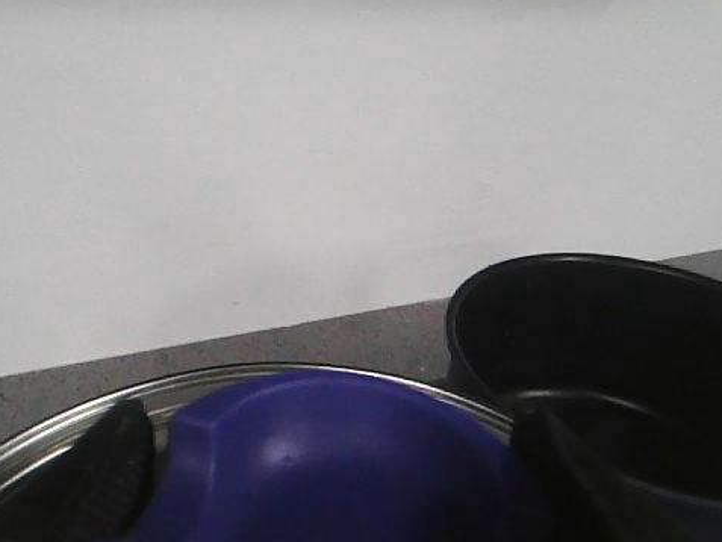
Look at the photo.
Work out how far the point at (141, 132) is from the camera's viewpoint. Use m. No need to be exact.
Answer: 0.43
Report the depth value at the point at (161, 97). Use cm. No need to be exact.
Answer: 43
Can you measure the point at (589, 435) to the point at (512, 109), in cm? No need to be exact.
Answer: 25
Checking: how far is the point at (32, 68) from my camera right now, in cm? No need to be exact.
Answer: 39
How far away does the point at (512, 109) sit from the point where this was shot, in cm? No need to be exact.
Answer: 55
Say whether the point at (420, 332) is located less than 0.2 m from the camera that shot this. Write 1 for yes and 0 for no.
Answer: 0
